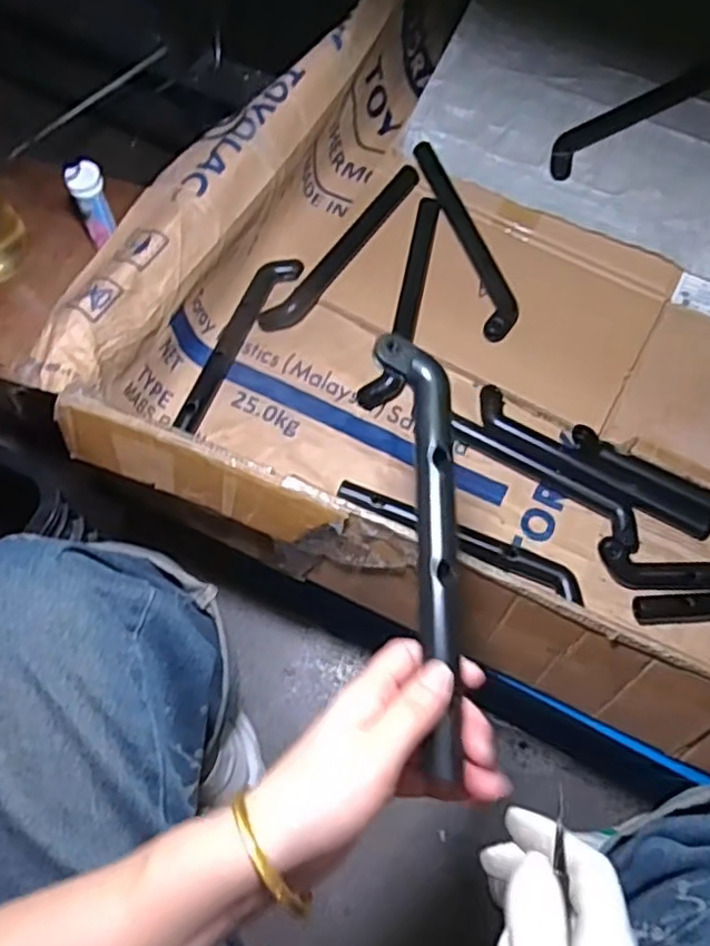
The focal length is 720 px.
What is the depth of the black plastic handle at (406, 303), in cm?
75.8
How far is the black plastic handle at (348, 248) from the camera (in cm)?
77.4
